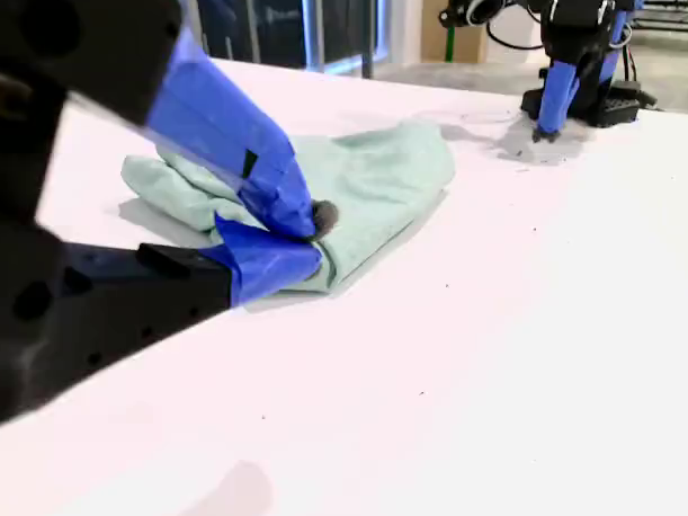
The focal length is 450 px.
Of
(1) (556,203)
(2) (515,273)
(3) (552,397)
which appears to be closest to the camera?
(3) (552,397)

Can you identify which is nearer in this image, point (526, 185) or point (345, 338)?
point (345, 338)

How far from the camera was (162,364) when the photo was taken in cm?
14.5

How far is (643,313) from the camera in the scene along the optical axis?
0.544 ft

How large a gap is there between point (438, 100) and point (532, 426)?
0.369 m

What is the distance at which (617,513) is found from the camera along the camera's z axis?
105mm

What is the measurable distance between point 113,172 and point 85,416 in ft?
0.656

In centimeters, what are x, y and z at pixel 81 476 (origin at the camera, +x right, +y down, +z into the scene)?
(-6.9, 5.7, 11.4)

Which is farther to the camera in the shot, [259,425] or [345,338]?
[345,338]

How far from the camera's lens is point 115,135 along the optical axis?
1.137 ft

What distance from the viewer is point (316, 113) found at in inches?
16.63

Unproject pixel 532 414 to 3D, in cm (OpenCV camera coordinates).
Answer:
(5.5, 4.5, 12.7)

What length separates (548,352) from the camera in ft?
0.487

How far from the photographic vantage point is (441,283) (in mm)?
182

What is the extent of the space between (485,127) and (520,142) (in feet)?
0.132

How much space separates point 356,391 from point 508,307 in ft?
0.234

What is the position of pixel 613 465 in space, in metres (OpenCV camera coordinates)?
(0.071, 0.055, 0.114)

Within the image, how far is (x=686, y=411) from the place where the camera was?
0.424ft

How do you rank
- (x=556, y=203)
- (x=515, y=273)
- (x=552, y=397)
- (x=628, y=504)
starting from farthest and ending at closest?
(x=556, y=203) → (x=515, y=273) → (x=552, y=397) → (x=628, y=504)

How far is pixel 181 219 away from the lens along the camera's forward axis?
21.8 centimetres

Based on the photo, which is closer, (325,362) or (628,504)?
(628,504)

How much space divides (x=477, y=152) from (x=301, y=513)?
0.886 ft

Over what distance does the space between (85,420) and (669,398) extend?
17.5 cm
